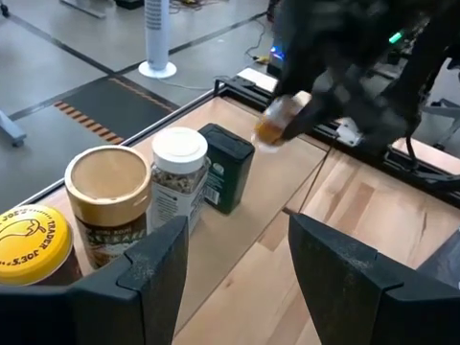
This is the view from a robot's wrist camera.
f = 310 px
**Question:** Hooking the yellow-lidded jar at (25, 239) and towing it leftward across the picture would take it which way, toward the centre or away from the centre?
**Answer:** Away from the centre.

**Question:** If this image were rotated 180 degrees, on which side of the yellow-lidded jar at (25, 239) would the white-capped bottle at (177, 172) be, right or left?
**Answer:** Left.

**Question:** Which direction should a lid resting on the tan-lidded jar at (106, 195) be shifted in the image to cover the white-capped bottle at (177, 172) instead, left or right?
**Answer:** Right.

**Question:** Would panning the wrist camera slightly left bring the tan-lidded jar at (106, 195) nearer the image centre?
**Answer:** Yes.

